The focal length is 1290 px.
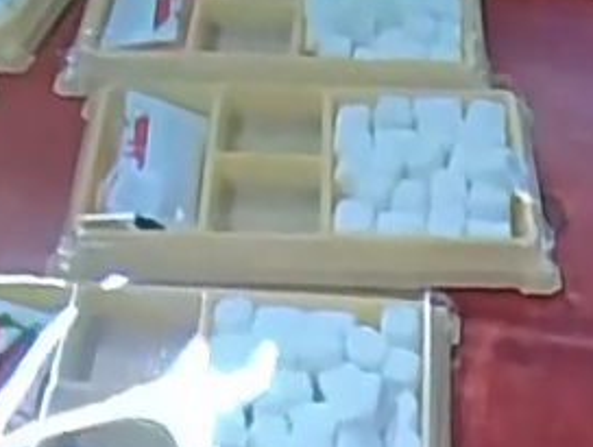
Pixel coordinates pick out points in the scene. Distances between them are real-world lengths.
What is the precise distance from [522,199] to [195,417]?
110mm

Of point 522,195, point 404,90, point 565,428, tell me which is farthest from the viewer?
point 404,90

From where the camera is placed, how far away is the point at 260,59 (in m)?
0.403

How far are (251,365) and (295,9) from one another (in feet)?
0.519

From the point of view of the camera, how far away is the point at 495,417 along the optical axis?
318 millimetres

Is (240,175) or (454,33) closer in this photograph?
(240,175)

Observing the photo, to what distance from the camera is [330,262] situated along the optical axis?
351mm

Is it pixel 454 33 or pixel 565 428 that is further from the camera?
pixel 454 33

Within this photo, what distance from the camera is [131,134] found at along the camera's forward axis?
1.230 ft

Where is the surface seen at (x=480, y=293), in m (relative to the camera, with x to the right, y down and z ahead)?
(0.050, 0.019, 0.350)

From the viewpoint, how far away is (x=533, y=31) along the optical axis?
44.9 centimetres

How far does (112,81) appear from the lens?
40.1cm

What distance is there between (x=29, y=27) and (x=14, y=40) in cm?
1.0

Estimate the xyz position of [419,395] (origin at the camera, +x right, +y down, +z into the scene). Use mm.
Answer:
(30, 41, 310)

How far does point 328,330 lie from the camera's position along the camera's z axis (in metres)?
0.327

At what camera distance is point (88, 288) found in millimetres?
340

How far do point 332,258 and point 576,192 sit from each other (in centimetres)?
8.1

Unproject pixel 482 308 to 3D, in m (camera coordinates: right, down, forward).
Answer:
(0.050, 0.023, 0.345)

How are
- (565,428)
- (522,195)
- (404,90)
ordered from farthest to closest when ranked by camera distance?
(404,90), (522,195), (565,428)

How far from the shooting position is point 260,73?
40.0 cm

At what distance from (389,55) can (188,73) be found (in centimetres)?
6.5

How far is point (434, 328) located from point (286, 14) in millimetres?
152

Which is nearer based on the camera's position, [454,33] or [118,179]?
[118,179]
